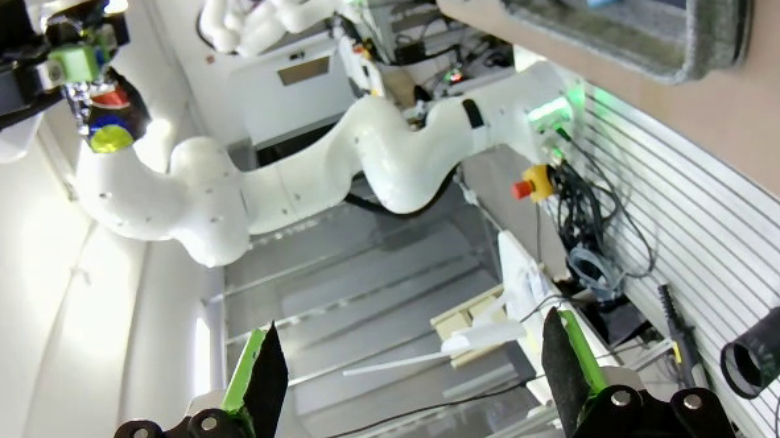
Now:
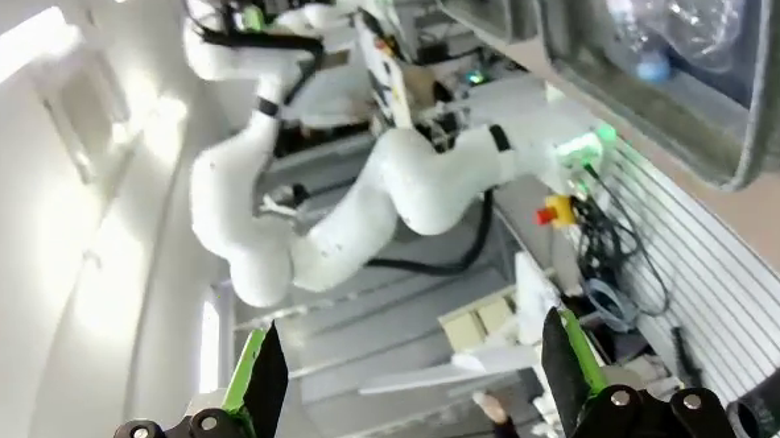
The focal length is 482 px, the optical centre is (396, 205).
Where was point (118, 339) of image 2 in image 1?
[108, 358]
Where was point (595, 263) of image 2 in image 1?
[576, 231]
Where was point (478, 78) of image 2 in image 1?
[456, 76]
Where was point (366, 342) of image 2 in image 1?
[360, 351]
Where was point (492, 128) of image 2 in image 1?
[465, 102]
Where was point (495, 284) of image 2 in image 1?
[485, 284]
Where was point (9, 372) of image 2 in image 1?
[0, 386]
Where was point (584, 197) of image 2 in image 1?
[558, 161]
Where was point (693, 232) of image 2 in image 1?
[670, 181]
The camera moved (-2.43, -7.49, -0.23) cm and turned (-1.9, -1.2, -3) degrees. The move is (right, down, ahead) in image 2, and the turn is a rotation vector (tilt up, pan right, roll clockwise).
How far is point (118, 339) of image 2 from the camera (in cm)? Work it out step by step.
Same point in image 1: (108, 358)
Lens distortion: too large to triangulate
Estimated depth ≈ 214.2 cm
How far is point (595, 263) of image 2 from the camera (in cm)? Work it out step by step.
Same point in image 1: (576, 231)
Lens distortion: too large to triangulate
Estimated depth ≈ 93.9 cm
